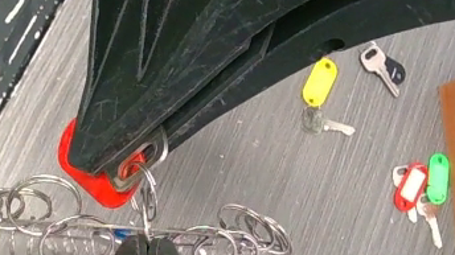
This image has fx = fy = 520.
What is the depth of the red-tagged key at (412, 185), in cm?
51.0
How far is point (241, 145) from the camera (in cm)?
44.4
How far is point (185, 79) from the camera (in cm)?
13.9
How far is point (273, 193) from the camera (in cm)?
44.7
